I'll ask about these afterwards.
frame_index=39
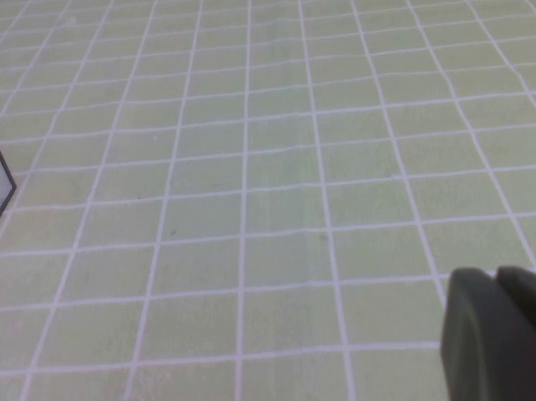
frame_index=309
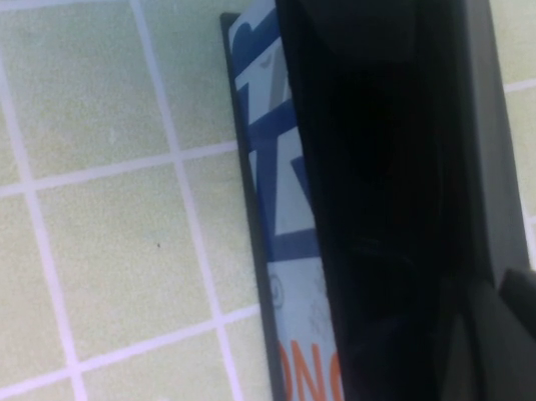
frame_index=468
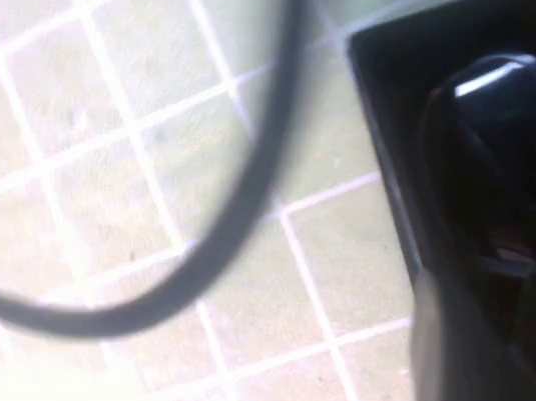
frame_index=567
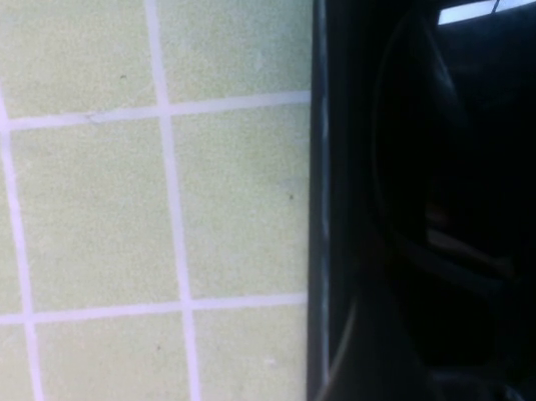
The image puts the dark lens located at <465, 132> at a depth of 13 cm.
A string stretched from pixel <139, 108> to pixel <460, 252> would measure 8 cm.
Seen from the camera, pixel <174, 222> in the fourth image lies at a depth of 15 cm.
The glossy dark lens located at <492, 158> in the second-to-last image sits 18 cm from the camera.
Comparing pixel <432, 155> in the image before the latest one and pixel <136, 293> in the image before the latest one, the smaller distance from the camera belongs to pixel <432, 155> in the image before the latest one.
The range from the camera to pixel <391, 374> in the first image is 27 cm.
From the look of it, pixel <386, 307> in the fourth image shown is 10 cm from the camera.
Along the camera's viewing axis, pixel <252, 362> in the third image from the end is 17 cm out.
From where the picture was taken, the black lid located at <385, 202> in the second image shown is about 16 cm away.
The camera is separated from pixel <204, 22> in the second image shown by 18 cm.
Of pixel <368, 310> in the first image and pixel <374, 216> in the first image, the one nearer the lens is pixel <368, 310> in the first image.
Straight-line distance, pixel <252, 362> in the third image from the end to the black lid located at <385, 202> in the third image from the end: 6 cm.
